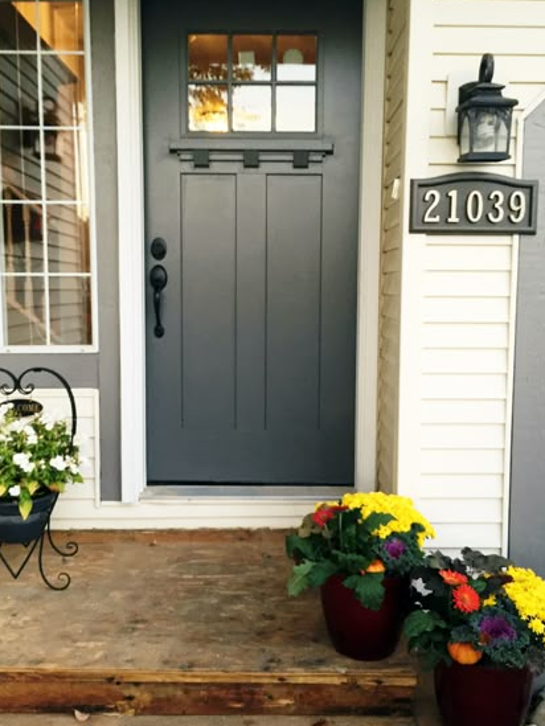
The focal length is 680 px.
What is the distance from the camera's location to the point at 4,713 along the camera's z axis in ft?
6.70

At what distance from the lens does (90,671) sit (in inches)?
79.5

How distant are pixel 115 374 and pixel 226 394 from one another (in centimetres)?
51

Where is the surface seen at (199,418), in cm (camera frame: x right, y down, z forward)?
(-34, 25, 310)

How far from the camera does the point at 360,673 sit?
2045 millimetres

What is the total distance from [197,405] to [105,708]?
1355mm

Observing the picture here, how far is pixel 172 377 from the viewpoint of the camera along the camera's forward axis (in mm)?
3073

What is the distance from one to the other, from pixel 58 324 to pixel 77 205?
519 millimetres

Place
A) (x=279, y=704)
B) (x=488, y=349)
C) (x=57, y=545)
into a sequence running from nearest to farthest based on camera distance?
1. (x=279, y=704)
2. (x=488, y=349)
3. (x=57, y=545)

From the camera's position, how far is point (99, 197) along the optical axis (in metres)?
2.84

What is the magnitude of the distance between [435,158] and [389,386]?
2.86 ft

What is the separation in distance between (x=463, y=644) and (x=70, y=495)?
5.89ft

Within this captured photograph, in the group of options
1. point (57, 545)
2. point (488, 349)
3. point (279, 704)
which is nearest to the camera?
point (279, 704)

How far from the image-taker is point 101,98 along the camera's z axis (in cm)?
278

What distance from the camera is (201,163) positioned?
2934 millimetres

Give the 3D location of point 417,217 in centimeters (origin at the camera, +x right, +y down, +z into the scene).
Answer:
(50, -51, 235)

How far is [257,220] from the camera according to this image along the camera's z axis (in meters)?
2.99

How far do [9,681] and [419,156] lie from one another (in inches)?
83.9

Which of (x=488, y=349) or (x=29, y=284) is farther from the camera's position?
(x=29, y=284)

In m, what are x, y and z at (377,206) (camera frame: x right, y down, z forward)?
(0.44, -0.66, 2.84)

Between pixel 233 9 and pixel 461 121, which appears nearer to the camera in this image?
pixel 461 121

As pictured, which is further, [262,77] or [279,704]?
[262,77]

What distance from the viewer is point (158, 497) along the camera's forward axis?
2.98m
